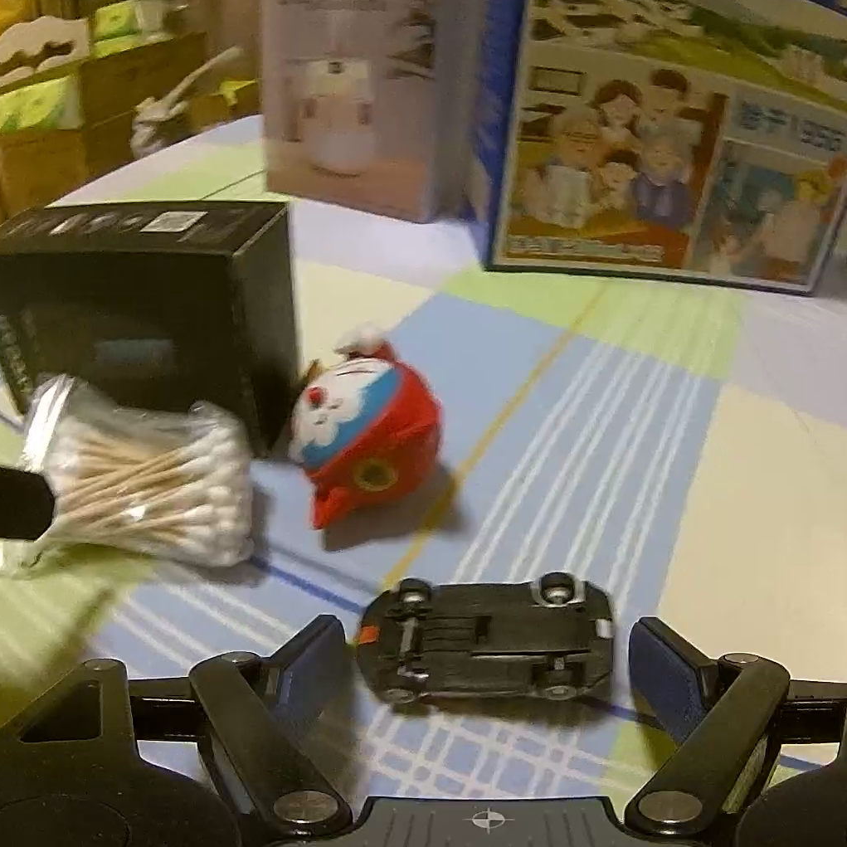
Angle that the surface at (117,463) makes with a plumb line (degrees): 73
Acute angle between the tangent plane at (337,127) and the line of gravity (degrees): 1
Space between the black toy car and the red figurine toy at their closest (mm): 37
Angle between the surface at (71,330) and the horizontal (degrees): 85
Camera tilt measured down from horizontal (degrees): 41
